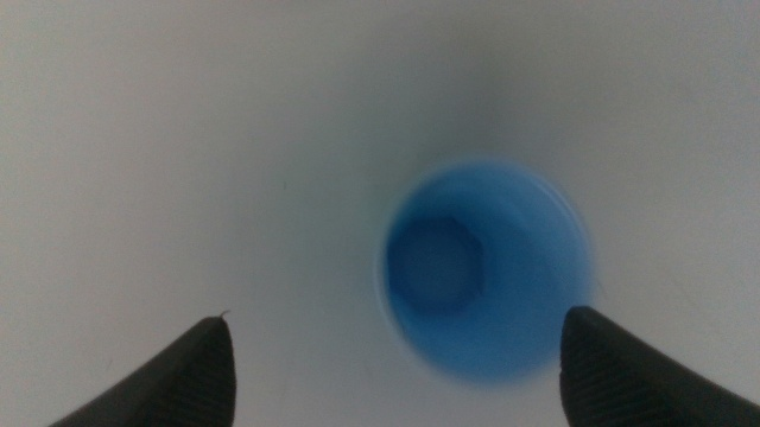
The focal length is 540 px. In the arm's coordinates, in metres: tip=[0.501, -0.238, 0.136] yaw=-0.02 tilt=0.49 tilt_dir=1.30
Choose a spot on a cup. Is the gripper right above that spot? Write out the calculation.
Cup: pixel (487, 285)
Spot straight below the gripper: (360, 305)
Offset right in the image ≈ 0.058 m
Offset up in the image ≈ 0.006 m
Image right, in the arm's axes = (cos(yaw), sin(yaw)) = (cos(-0.02), sin(-0.02)) = (1.000, -0.020)
Image up, in the arm's axes = (-sin(yaw), cos(yaw)) = (0.020, 1.000)
Move = offset right × image right + offset up × image up = 0.058 × (1.000, -0.020) + 0.006 × (0.020, 1.000) = (0.058, 0.005) m
Target = tip + move = (0.501, -0.238) + (0.058, 0.005) = (0.559, -0.233) m
Distance to move = √(0.058² + 0.005²) = 0.058 m
Lined up (within 0.02 m)? 0.058 ≥ 0.02, so no
